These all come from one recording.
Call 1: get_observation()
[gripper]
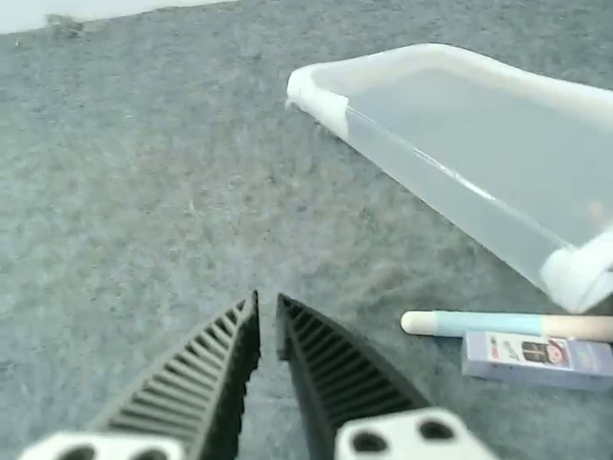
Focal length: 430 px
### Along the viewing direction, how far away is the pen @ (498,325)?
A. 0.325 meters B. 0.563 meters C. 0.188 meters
C

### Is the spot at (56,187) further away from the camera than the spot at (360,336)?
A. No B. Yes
B

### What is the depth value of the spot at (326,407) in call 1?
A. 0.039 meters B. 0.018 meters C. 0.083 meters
C

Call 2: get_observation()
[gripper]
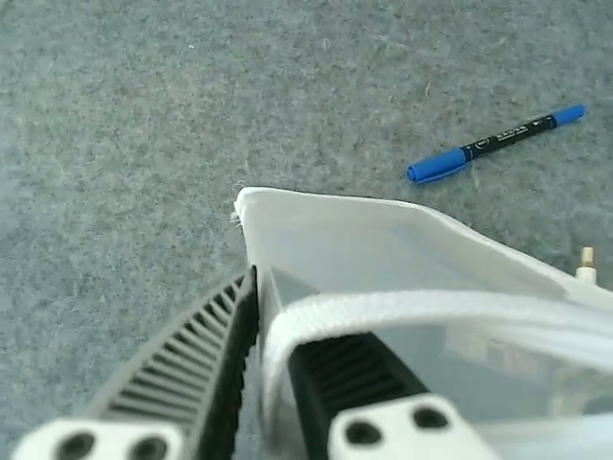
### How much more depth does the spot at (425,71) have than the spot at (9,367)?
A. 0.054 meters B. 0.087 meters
A

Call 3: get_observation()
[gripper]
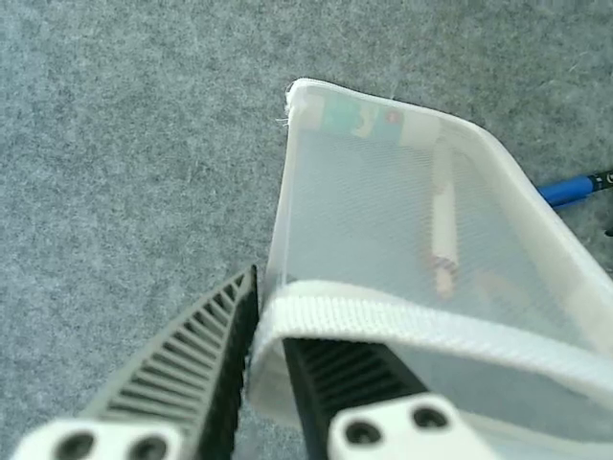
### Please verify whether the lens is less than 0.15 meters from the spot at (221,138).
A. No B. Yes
A

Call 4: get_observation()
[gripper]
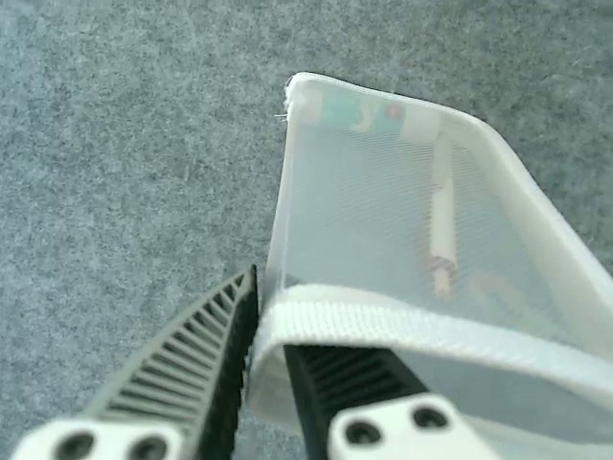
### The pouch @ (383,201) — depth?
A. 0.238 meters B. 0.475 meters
A

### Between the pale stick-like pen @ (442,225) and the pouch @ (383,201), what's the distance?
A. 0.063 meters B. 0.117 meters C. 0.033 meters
C

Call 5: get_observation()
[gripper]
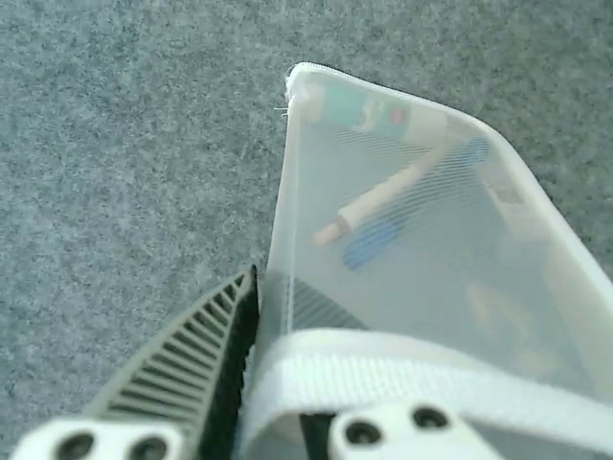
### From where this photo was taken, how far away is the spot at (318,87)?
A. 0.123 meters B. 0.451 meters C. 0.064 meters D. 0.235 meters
D

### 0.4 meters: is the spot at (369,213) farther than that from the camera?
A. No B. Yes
A

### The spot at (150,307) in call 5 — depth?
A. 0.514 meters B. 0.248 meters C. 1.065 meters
B

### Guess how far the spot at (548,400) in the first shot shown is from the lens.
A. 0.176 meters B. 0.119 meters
A

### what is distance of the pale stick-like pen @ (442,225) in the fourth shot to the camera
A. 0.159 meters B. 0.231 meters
B

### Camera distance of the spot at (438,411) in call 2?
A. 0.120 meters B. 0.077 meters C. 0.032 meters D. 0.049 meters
B

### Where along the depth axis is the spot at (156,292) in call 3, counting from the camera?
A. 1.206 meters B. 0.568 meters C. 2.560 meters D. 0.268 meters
D

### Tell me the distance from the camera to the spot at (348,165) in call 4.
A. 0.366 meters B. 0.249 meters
B

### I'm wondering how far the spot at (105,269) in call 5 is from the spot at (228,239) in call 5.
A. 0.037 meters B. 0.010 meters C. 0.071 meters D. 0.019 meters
C

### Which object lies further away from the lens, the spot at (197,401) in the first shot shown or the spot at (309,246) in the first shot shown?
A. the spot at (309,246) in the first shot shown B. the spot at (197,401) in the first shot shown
A

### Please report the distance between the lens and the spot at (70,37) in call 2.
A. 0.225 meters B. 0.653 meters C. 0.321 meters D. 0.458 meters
C

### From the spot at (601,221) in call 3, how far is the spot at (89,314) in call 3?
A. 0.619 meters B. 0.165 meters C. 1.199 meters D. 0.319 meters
D

